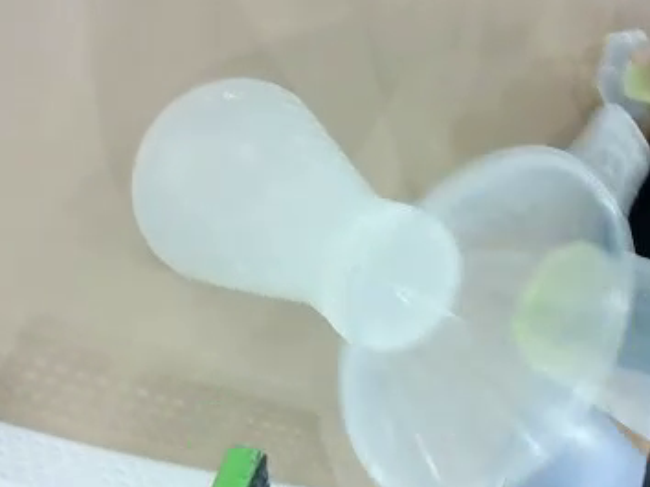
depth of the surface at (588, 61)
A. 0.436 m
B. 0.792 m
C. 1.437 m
A

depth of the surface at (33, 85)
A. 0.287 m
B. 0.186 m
A

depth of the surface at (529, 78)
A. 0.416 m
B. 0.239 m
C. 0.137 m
A

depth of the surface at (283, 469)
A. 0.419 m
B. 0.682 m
A

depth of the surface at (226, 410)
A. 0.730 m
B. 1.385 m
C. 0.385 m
C

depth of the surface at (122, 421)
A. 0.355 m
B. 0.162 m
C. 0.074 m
A

